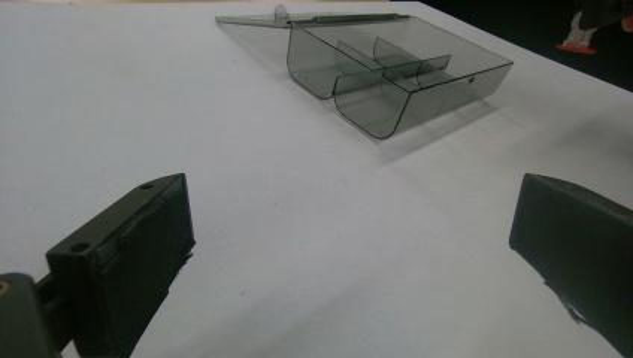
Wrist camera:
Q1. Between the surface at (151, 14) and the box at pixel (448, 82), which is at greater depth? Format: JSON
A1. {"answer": "surface at (151, 14)"}

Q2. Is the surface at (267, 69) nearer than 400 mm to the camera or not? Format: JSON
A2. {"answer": true}

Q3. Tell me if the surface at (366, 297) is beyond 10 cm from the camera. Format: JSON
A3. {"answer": true}

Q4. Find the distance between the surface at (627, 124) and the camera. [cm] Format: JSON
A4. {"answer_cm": 37.3}

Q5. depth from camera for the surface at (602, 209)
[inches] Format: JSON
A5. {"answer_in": 2.4}

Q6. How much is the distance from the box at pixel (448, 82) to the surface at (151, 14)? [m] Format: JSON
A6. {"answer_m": 0.300}

